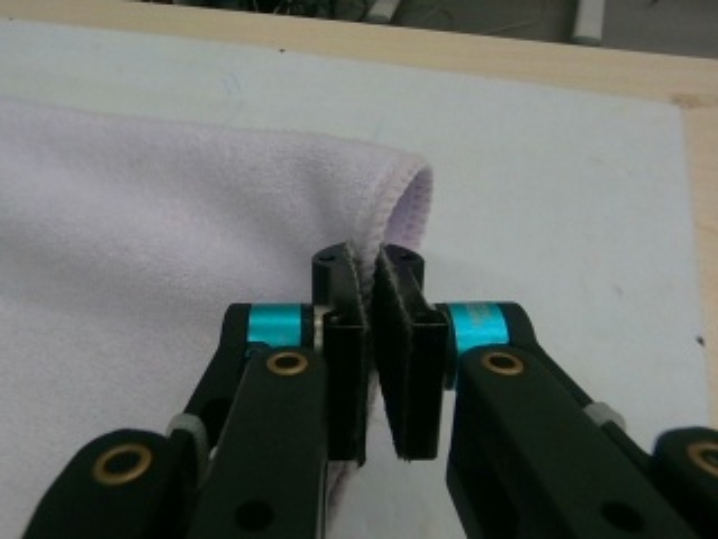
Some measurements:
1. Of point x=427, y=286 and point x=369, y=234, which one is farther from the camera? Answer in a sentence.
The farther one is point x=427, y=286.
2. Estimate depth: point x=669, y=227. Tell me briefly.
Around 19.0 cm.
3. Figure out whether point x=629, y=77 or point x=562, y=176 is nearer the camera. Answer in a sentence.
Point x=562, y=176 is nearer the lens.
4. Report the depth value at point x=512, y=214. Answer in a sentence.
It's about 19.4 cm away.
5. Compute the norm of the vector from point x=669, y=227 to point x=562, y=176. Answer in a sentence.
I'd say 4.2 cm.
